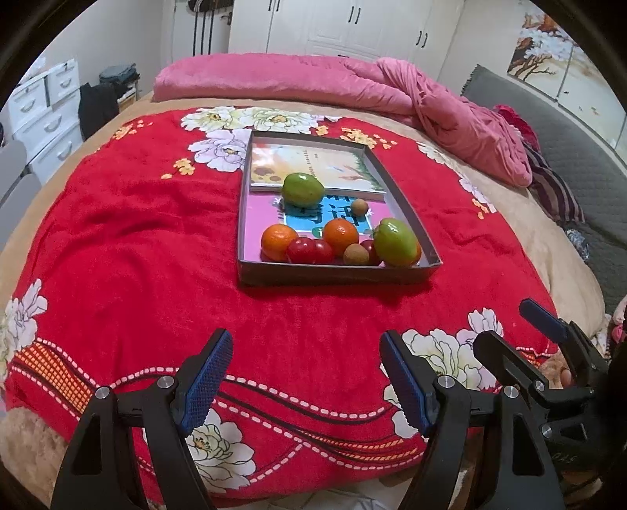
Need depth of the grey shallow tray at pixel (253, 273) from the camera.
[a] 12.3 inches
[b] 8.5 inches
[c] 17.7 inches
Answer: b
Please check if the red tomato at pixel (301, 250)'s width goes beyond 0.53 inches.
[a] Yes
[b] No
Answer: a
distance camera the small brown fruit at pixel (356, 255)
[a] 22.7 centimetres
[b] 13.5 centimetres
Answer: a
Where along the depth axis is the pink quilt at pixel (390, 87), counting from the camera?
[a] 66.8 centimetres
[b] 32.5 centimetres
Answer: a
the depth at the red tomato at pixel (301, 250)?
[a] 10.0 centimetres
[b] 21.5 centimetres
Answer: b
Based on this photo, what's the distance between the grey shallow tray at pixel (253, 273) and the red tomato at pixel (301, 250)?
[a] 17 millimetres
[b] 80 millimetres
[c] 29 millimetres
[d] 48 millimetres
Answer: d
